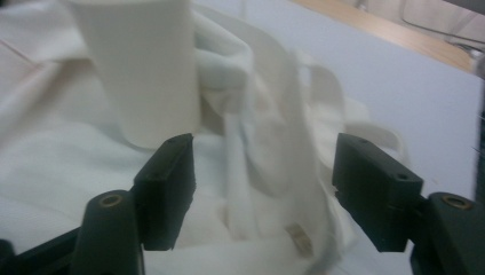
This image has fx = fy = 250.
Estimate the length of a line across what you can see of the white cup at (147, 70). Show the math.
Physical span ≈ 6.1 cm
Endpoints: (98, 75), (195, 66)
Span in pixels = √((195 − 98)² + (75 − 66)²) = 97 px
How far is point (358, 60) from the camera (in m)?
0.31
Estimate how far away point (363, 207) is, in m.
0.08
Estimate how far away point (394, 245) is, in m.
0.07
